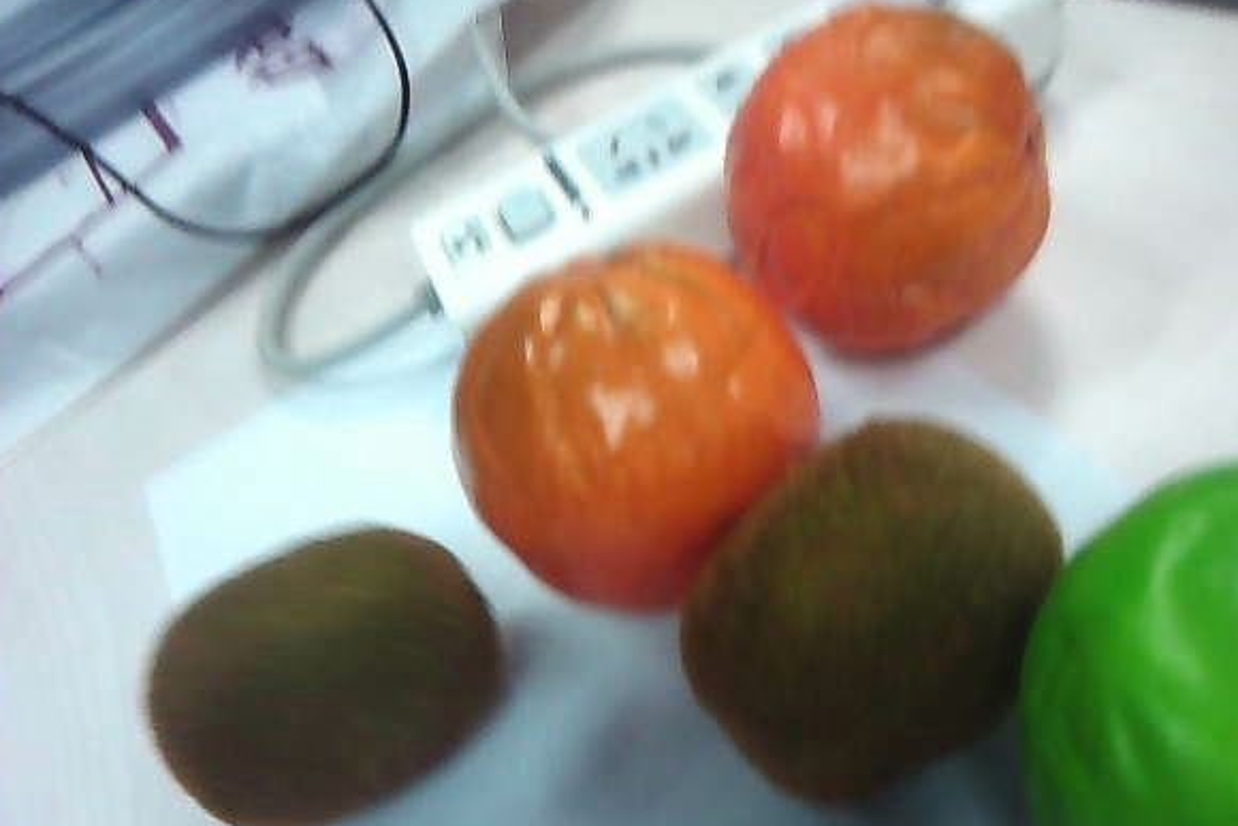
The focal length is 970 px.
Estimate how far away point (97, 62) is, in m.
0.42
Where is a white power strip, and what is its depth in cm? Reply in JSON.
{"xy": [639, 171], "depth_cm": 27.5}
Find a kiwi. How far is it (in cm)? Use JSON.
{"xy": [859, 617], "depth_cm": 15.4}
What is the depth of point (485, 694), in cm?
21.3
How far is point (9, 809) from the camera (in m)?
0.26
